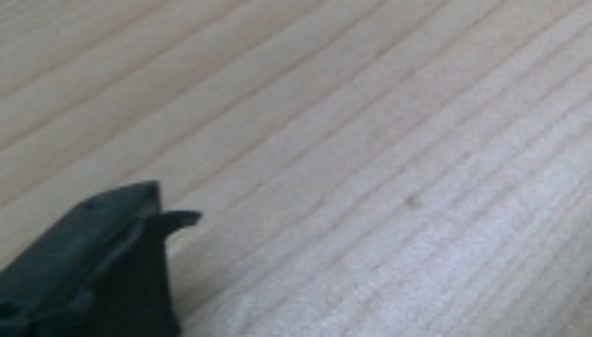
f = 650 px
Prompt: Work out how far point (434, 19) is from the camera's viewpoint. I need it in m. Just the number.
Response: 0.130

Prompt: farther from camera: point (163, 67) than point (55, 314)? Answer yes or no.
Response: Yes

Prompt: Which one's further back, point (536, 275) or point (112, 64)?
Response: point (112, 64)

Prompt: how far point (434, 19) from point (244, 34)
I need it in m. Just the number.
Response: 0.038

Prompt: So how far is point (536, 275) from point (163, 67)? I need it in m. Just the number.
Response: 0.079

Prompt: Quick one: depth of point (244, 34)? I need it in m. Just the number.
Response: 0.132

Prompt: how far away is point (545, 4) from the camera in this shot
I need it in m. Just the number.
Response: 0.130

Prompt: Please determine how far apart point (112, 64) and point (55, 314) are. I need it in m. Just the number.
Response: 0.076

